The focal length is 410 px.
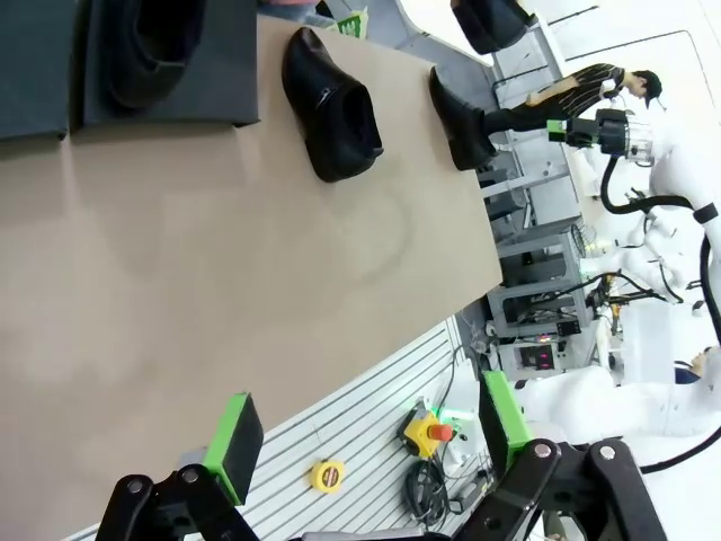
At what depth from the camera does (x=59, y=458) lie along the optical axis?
28.8 centimetres

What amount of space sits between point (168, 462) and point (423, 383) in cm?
66.0

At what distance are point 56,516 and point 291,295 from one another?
0.395 m

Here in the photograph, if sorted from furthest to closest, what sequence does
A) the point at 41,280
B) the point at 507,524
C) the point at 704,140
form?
1. the point at 704,140
2. the point at 41,280
3. the point at 507,524

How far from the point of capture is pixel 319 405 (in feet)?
2.330

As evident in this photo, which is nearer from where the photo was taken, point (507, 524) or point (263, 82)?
point (507, 524)

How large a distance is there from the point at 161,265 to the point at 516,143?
3.947m

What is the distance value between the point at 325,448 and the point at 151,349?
420 millimetres

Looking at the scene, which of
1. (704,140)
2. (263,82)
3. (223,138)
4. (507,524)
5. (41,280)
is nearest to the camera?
(507,524)

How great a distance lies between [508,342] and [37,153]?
2.967 meters

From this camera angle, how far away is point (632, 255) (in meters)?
2.280

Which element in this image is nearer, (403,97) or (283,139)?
(283,139)

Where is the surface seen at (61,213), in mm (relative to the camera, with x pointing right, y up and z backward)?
(-302, 64, -329)

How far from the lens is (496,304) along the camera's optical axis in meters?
2.773

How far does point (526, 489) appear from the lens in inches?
3.19

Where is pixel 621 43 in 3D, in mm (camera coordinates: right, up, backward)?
(2750, 2489, -3227)

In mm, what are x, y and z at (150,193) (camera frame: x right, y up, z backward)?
(-236, 94, -408)

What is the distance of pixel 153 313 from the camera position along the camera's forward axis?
39.5cm

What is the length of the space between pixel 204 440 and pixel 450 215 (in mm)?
672

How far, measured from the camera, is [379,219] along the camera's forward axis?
692 mm

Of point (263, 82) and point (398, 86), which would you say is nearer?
point (263, 82)

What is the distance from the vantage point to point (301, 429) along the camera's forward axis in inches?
26.38

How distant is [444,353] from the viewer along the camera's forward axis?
3.306ft
